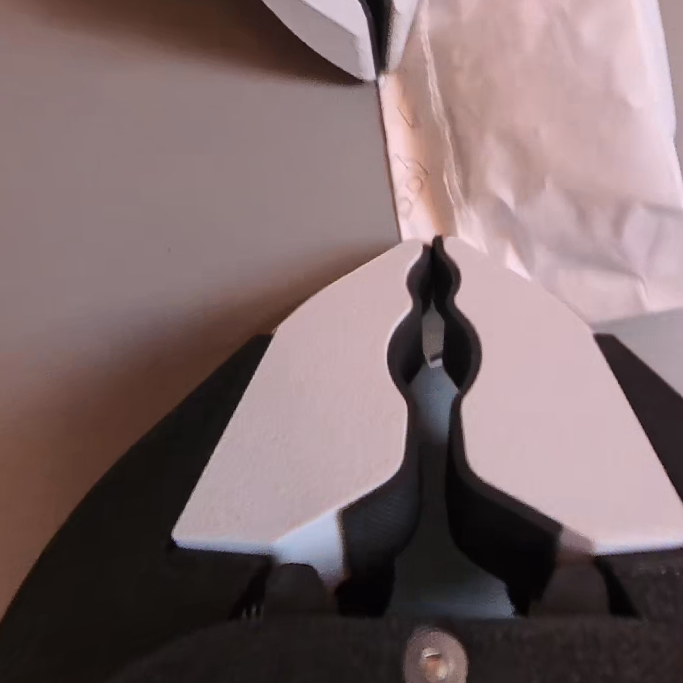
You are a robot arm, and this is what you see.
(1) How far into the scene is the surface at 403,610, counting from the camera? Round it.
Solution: 0.15 meters
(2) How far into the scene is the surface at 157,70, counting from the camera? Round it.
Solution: 0.16 meters
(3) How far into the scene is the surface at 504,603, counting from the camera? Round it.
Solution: 0.14 meters
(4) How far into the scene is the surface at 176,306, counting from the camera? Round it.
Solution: 0.16 meters
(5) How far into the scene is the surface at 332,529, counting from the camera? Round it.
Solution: 0.07 meters
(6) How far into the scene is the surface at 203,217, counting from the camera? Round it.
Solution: 0.16 meters
